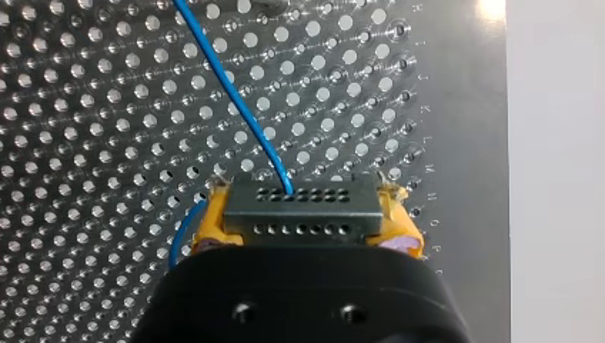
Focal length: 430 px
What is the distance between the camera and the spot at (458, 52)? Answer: 288 mm
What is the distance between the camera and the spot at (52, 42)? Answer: 313 mm
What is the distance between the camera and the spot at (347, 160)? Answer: 320 mm
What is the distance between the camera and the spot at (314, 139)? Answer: 317 mm
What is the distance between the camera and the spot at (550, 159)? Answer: 323 mm
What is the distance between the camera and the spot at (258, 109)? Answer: 314 mm
